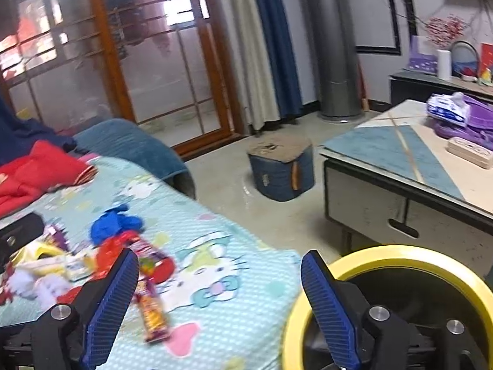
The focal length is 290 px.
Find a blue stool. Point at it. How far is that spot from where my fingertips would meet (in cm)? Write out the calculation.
Where the fingertips would meet: pixel (222, 262), depth ≈ 12.9 cm
Blue stool: pixel (281, 168), depth ≈ 129.8 cm
Ahead = object depth − fingertip depth = 129.8 − 12.9 = 116.9 cm
Right of the fingertips ≈ 28.0 cm
Down from the fingertips ≈ -10.1 cm
Distance = √(ahead² + right² + down²) = √(116.9² + 28.0² + (-10.1)²) = 120.6 cm
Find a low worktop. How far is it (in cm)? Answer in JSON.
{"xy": [456, 194], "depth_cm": 48.6}
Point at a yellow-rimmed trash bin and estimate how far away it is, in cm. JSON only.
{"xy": [445, 291], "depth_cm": 26.4}
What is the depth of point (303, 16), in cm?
208.4
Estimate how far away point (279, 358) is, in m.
0.233
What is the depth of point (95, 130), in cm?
148.7
